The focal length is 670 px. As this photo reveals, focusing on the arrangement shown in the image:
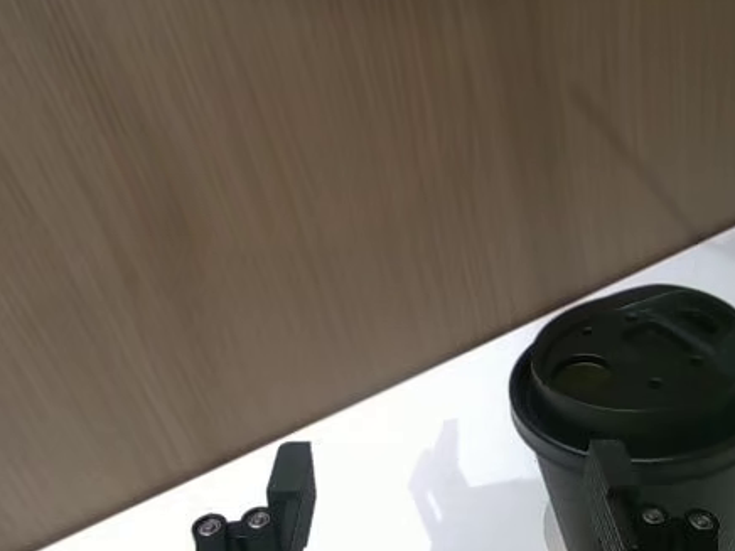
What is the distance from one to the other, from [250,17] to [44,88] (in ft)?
0.311

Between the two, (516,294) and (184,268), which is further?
(516,294)

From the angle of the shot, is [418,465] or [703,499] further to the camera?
[418,465]

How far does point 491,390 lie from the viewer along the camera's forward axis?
392 millimetres

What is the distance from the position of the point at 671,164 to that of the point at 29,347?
0.410 meters

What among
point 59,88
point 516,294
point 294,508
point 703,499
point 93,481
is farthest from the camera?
point 516,294

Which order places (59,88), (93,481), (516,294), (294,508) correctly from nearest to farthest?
(294,508)
(59,88)
(93,481)
(516,294)

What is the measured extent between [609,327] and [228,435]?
24.7 cm

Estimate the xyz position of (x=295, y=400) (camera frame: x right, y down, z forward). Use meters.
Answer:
(-0.043, 0.075, 0.400)

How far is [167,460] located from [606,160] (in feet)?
1.076

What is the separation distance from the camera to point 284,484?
0.523 ft

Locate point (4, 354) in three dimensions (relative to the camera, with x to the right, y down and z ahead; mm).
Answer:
(-174, 39, 331)

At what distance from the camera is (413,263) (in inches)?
15.72

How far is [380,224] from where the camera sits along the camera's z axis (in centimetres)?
38.3

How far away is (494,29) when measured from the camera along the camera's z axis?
0.369 metres

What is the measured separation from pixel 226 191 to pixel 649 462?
0.242 meters

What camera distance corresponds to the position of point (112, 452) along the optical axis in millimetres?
368

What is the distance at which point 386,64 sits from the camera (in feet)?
1.158

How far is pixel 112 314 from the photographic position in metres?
0.344

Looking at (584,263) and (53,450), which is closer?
(53,450)

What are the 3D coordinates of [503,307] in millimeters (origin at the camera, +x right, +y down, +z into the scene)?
(91, 21, 438)

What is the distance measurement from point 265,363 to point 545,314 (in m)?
0.196

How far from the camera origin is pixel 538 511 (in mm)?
299
